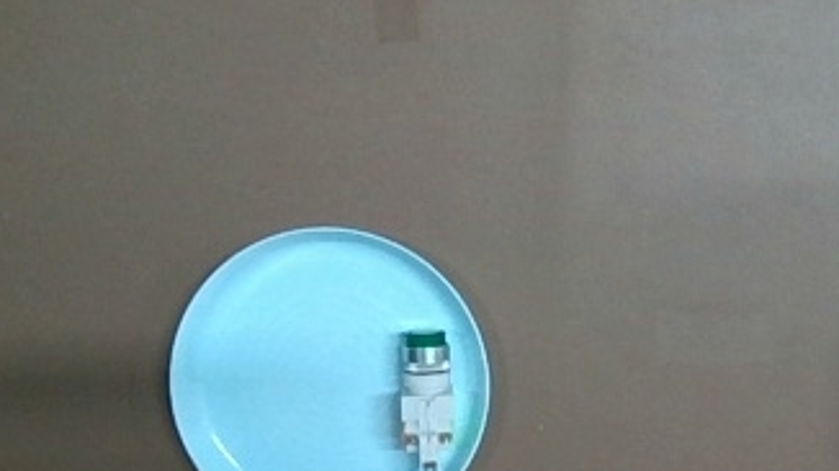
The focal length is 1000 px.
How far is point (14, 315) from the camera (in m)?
0.584
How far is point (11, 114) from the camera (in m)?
0.566
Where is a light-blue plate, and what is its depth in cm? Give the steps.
Location: (292, 330)
Edges: (171, 383), (490, 383)
Apparent size = 490 - 171 = 319 px
True size: about 18.7 cm
Distance = focal length * true size / apparent size = 1000 * 18.7 / 319 = 58.6 cm
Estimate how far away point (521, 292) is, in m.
0.589
